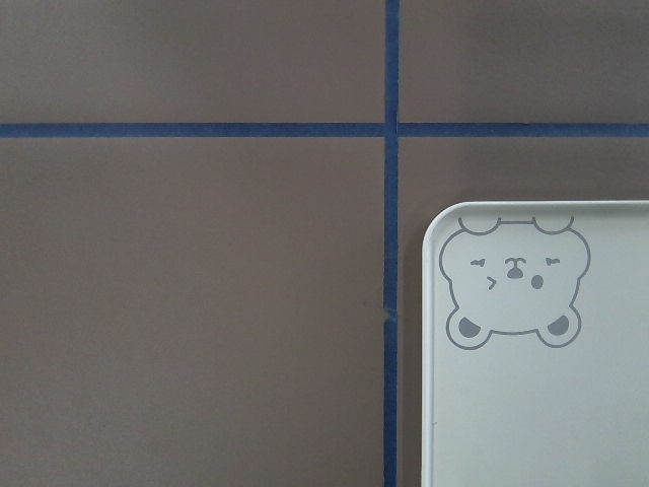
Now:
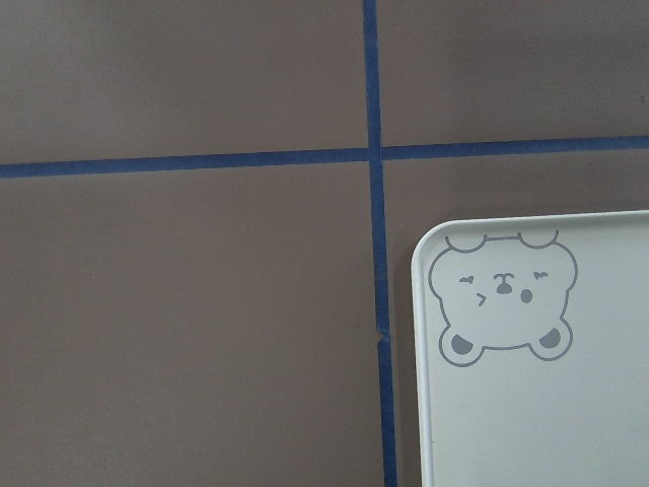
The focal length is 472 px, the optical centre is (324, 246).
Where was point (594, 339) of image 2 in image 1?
[602, 328]
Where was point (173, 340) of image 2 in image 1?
[178, 310]
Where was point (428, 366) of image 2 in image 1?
[434, 348]
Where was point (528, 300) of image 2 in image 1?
[539, 286]
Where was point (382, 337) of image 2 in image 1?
[389, 316]
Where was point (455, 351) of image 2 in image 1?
[462, 334]
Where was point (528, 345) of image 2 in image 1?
[536, 331]
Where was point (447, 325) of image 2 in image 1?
[456, 307]
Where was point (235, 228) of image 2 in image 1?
[245, 200]
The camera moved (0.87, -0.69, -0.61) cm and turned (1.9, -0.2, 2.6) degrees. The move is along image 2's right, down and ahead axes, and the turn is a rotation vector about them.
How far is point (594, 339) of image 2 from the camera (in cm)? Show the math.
In image 1: (602, 328)
Lens distortion: small
Corrected for the turn = (602, 328) rotated by (-1.9, 0.2, -2.6) degrees = (610, 332)
Disparity in x = 610 - 594 = 16 px
Pixels from centre = 610 - 324 = 286 px
Depth = (focal length * move right - pixels from centre * move ahead) / disparity = (472 * 0.87 - 286 * (-0.61)) / 16 = (410.64 - (-174.46)) / 16 = 585.1 / 16 = 36.6 cm
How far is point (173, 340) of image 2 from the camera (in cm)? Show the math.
In image 1: (178, 310)
Lens distortion: small
Corrected for the turn = (178, 310) rotated by (-1.9, 0.2, -2.6) degrees = (182, 333)
Disparity in x = 182 - 173 = 9 px, too small to triangulate
Depth: about 35.1 cm
